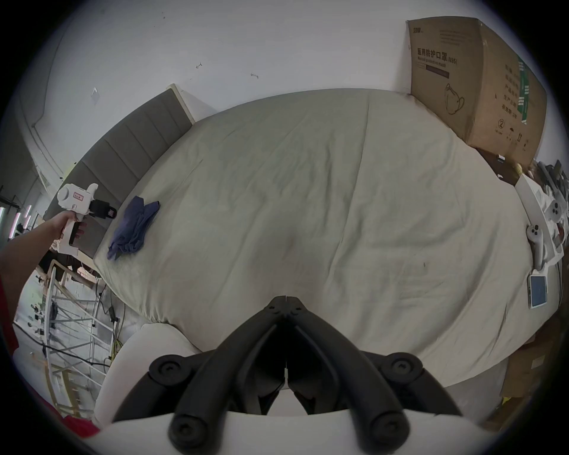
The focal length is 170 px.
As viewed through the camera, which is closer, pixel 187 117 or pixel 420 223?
pixel 420 223

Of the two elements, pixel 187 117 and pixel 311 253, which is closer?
pixel 311 253

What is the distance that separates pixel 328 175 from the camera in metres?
0.31

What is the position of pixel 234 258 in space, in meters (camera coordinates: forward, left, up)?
(0.263, 0.081, -0.050)

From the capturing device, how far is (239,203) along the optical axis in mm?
328

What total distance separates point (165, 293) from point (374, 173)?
18.46 inches

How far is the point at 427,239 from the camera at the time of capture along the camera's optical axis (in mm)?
198

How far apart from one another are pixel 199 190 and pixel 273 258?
0.29m

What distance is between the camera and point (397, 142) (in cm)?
33.3

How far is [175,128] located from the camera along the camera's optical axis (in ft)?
2.83

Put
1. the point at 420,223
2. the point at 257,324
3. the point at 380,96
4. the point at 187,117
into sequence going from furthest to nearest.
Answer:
the point at 187,117, the point at 380,96, the point at 420,223, the point at 257,324

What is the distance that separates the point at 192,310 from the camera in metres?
0.23

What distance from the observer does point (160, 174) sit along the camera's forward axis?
58.6cm

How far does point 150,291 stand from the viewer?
266 millimetres

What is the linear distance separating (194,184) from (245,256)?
1.011 feet

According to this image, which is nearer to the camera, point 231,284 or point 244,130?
point 231,284

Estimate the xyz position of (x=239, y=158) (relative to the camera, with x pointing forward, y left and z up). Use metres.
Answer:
(0.435, 0.126, 0.194)

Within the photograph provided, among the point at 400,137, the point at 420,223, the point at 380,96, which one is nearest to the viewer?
the point at 420,223

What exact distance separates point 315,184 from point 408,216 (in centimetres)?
17.6

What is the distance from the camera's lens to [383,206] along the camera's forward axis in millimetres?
247

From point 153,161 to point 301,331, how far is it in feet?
3.73

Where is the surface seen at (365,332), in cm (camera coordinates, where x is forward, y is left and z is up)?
(16.2, -9.8, -12.5)

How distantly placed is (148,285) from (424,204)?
57.0 cm
